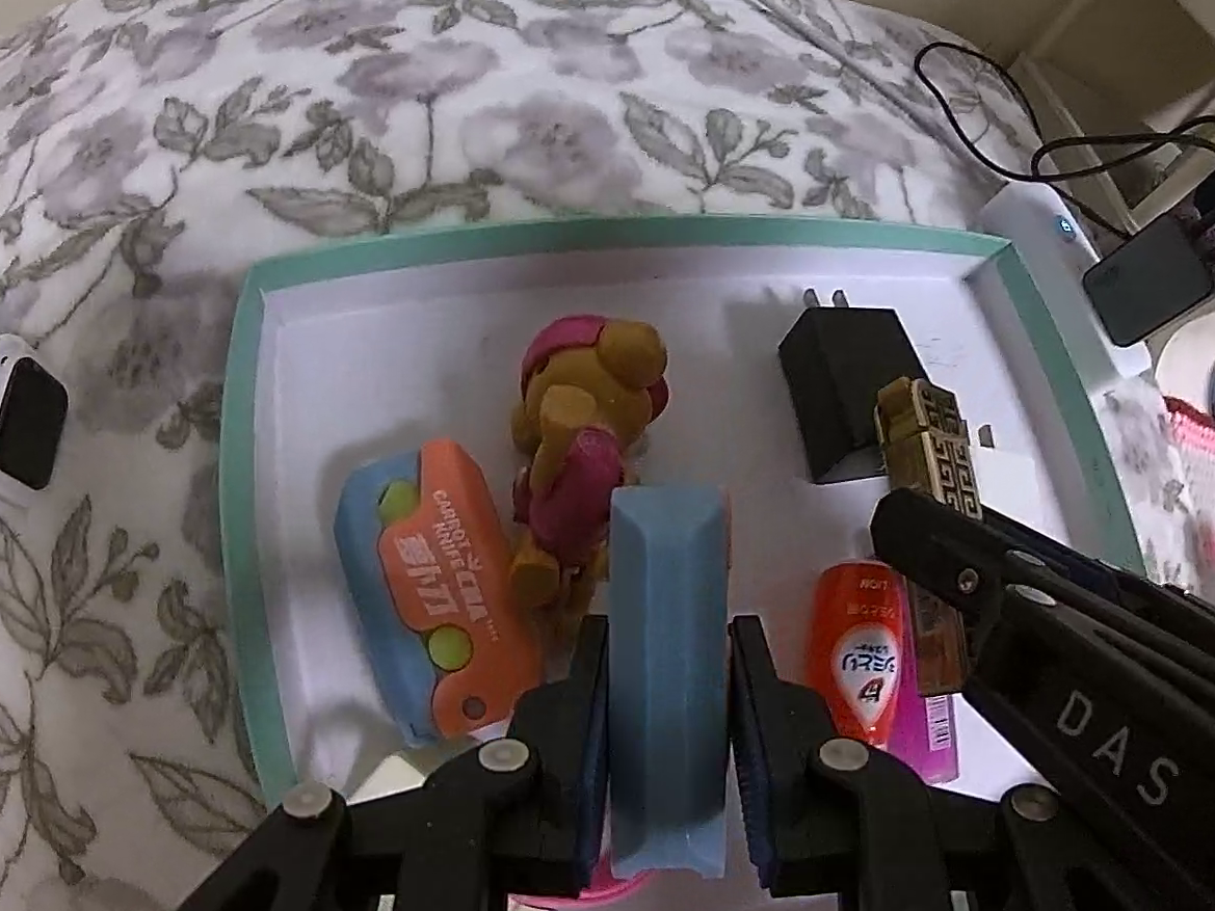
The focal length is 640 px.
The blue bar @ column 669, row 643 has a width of 1.8 centimeters.
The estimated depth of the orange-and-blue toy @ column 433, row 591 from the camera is 13.7 centimeters.
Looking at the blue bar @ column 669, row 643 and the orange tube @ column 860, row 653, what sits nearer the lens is the blue bar.
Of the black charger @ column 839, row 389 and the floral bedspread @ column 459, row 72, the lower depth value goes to the black charger.
